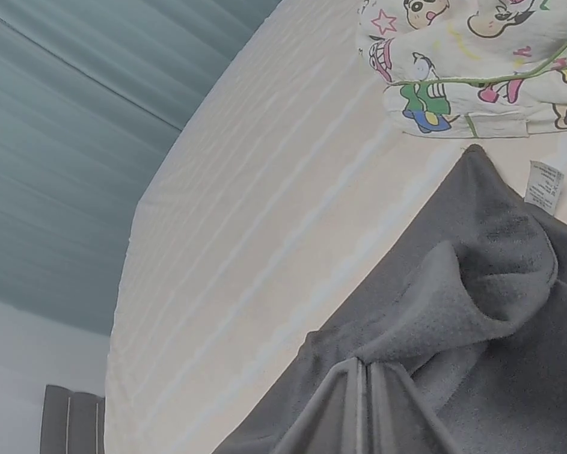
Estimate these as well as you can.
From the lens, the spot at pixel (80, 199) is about 1596 mm away.
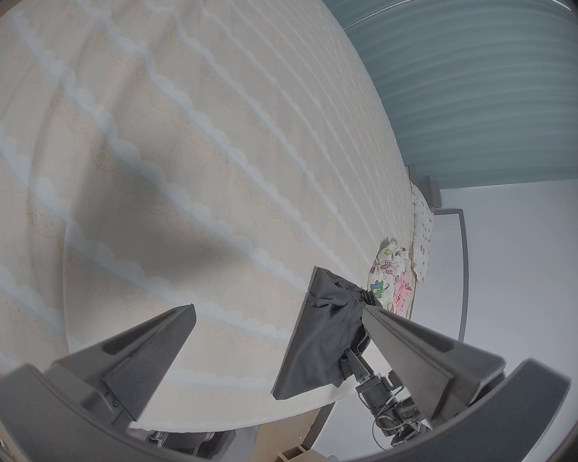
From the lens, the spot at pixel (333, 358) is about 324 mm away.
